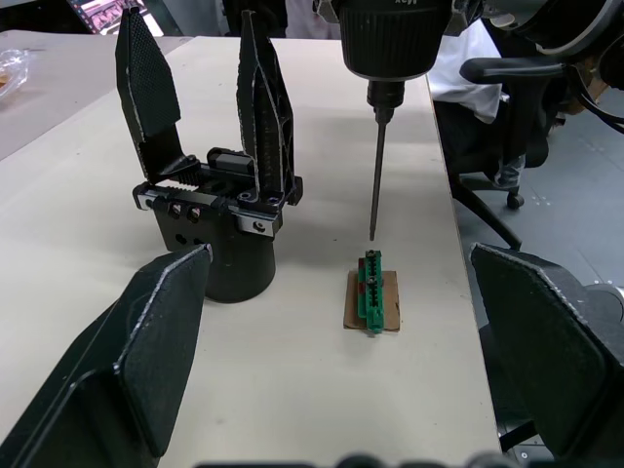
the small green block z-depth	19.9 cm
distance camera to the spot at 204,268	9.7 cm
